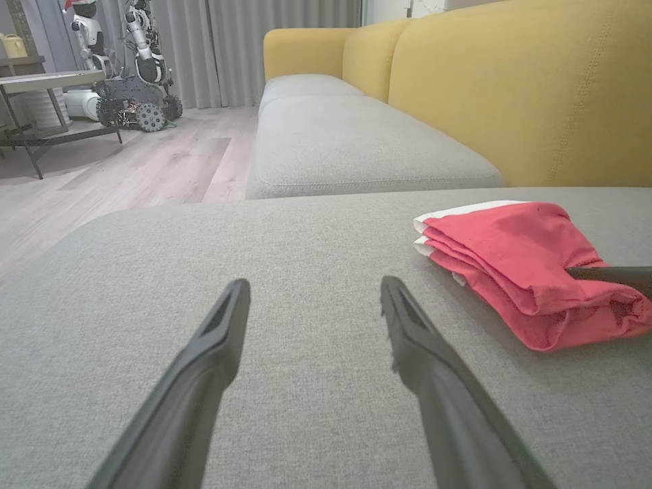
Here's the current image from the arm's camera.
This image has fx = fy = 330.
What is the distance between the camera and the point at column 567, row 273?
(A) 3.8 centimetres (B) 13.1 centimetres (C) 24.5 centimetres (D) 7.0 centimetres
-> C
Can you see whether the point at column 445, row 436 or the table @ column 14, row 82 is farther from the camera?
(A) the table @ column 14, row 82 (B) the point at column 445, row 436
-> A
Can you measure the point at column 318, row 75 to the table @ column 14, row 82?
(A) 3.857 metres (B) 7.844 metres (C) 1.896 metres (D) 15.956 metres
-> C
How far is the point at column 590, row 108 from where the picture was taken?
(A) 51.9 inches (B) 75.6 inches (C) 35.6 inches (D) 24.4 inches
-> D
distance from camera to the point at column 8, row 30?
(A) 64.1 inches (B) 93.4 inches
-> B
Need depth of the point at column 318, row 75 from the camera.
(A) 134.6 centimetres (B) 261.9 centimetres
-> B
